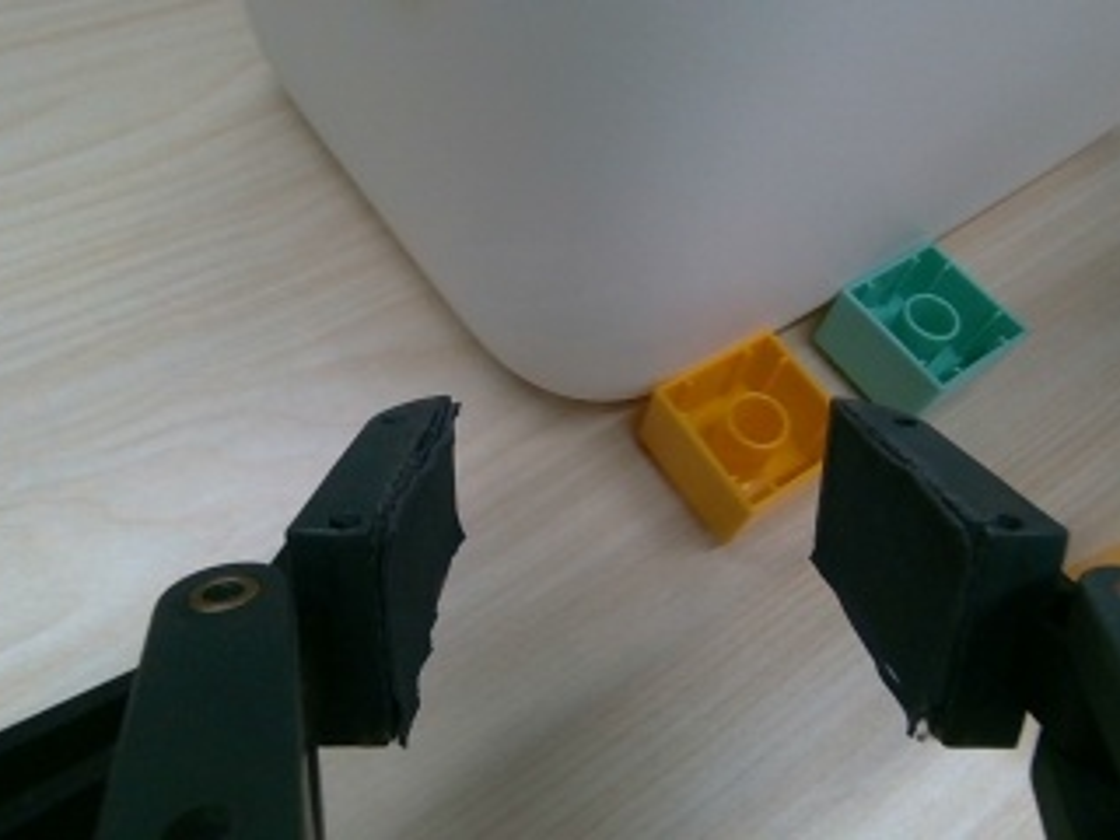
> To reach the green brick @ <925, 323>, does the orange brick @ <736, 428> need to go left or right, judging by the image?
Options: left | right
right
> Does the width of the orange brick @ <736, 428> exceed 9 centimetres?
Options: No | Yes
No
